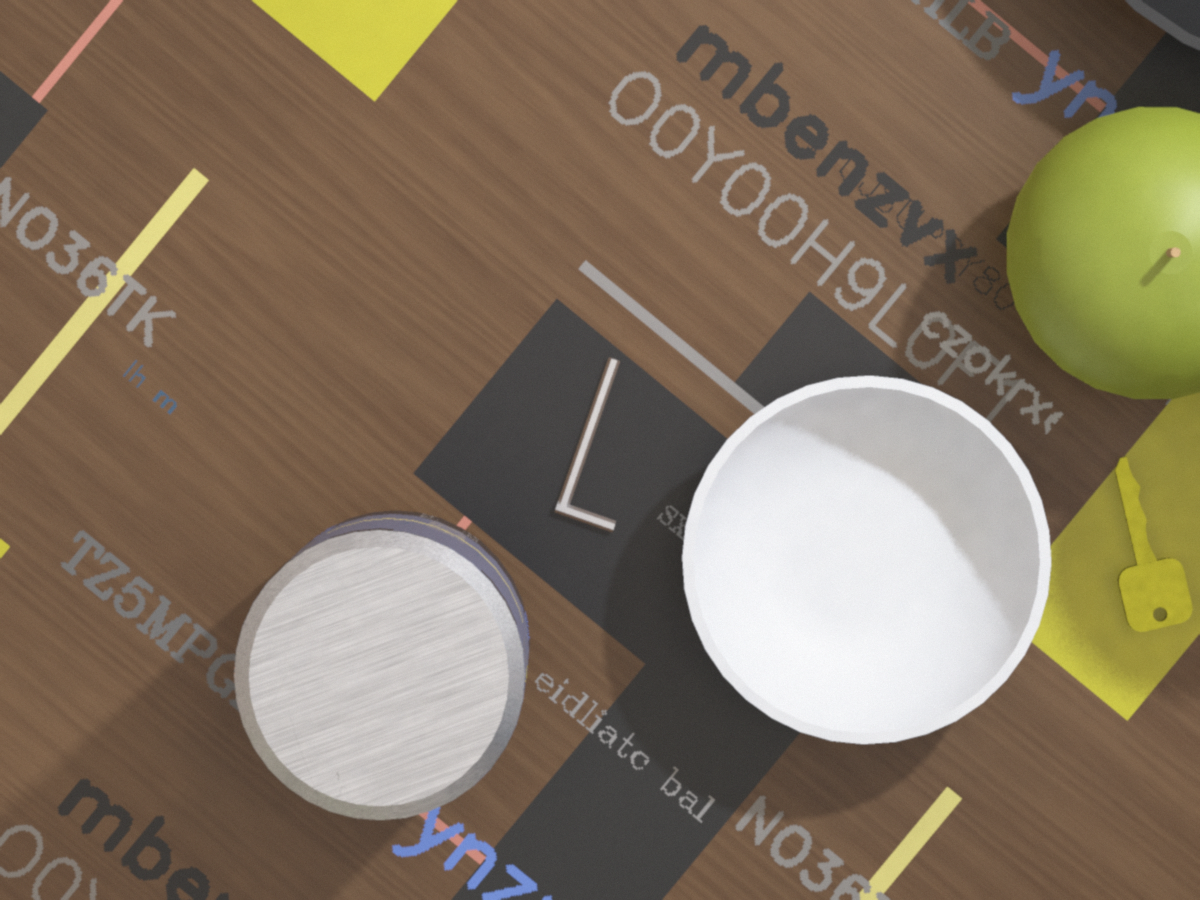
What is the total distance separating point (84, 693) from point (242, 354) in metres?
0.104

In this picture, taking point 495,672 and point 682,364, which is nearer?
point 495,672

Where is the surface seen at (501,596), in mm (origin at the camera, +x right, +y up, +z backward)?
(-25, -37, -1169)

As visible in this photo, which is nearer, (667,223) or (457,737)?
(457,737)

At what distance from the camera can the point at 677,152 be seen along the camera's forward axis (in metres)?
1.270

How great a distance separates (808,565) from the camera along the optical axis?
4.168 ft

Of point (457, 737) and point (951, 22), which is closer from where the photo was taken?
point (457, 737)

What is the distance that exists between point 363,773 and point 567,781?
0.122 metres

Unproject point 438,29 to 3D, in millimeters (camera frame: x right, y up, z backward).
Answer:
(-45, 116, -1269)

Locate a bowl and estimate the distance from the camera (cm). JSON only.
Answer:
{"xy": [866, 559], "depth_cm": 127.0}

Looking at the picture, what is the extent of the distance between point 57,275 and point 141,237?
2.6 cm

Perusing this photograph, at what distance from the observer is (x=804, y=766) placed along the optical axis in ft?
4.188

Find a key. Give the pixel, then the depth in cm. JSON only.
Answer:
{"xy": [1148, 572], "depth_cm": 127.2}

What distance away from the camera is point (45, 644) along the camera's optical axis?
127.4 centimetres

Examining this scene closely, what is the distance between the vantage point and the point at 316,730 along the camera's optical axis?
1165 millimetres

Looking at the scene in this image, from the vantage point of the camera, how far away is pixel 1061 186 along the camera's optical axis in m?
1.212

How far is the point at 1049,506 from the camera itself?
127.4 cm

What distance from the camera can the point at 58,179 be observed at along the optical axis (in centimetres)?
127.0

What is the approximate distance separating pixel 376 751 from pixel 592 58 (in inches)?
8.61
